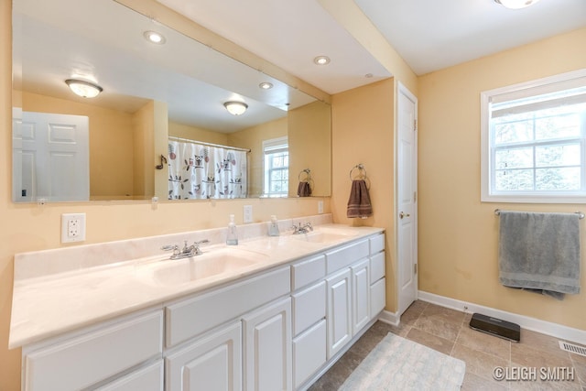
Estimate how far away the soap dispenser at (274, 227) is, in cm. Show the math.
Edges: (273, 215), (273, 236)
Real span ≈ 16.3 cm
Apparent span = 236 - 215 = 21 px
Focal length ≈ 250 px
Distance = focal length × real span / apparent span = 250 × 16.3 / 21 = 194.0 cm
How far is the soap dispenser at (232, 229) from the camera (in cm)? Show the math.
Edges: (232, 214), (232, 245)
Real span ≈ 19.8 cm
Apparent span = 245 - 214 = 31 px
Distance = focal length × real span / apparent span = 250 × 19.8 / 31 = 159.7 cm
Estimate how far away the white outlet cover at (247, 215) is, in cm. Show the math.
Edges: (248, 204), (248, 223)
Real span ≈ 13.6 cm
Apparent span = 223 - 204 = 19 px
Distance = focal length × real span / apparent span = 250 × 13.6 / 19 = 178.9 cm
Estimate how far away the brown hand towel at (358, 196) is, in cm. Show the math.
Edges: (359, 179), (359, 218)
Real span ≈ 35.9 cm
Apparent span = 218 - 179 = 39 px
Distance = focal length × real span / apparent span = 250 × 35.9 / 39 = 230.1 cm
